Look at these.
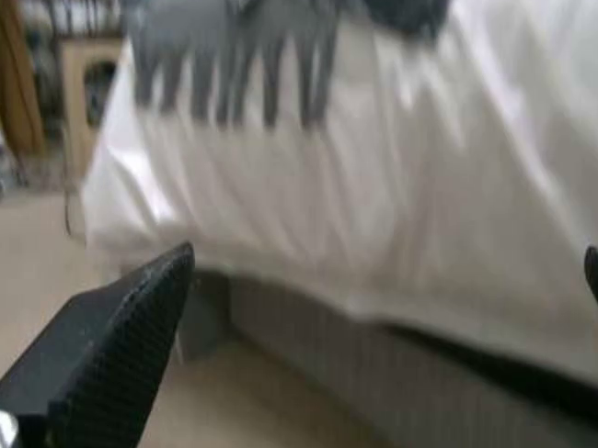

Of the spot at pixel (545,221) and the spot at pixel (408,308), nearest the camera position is the spot at pixel (545,221).
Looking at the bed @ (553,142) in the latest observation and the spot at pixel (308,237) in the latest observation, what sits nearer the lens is the bed @ (553,142) in the latest observation.
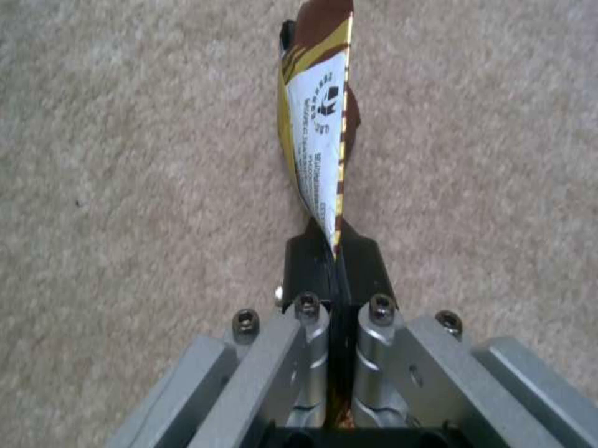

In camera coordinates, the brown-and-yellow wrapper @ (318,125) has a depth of 11 centimeters.
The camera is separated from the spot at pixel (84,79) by 18 centimeters.
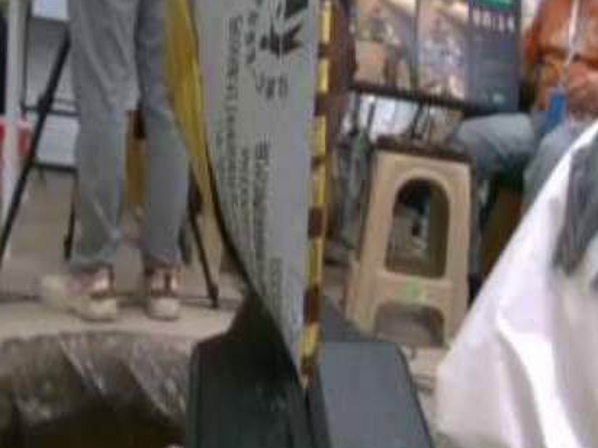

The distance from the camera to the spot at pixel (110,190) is 168 centimeters.
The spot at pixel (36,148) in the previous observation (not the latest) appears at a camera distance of 17 centimeters.
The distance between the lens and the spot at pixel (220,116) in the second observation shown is 17 centimeters.
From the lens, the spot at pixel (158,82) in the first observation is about 72 centimeters away.
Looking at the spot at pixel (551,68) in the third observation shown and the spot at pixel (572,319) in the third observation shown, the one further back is the spot at pixel (551,68) in the third observation shown.
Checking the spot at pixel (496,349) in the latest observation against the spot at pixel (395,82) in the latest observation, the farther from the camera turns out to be the spot at pixel (395,82) in the latest observation.
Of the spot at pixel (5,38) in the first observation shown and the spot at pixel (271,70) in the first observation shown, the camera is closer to the spot at pixel (271,70) in the first observation shown.
